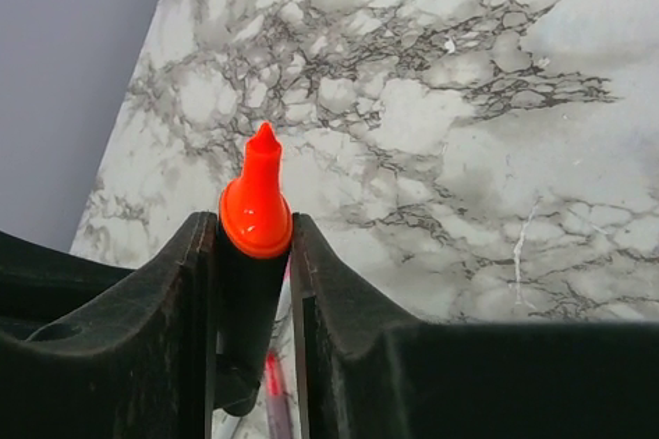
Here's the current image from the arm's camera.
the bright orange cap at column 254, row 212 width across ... 1.4 cm
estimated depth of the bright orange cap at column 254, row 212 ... 12.2 cm
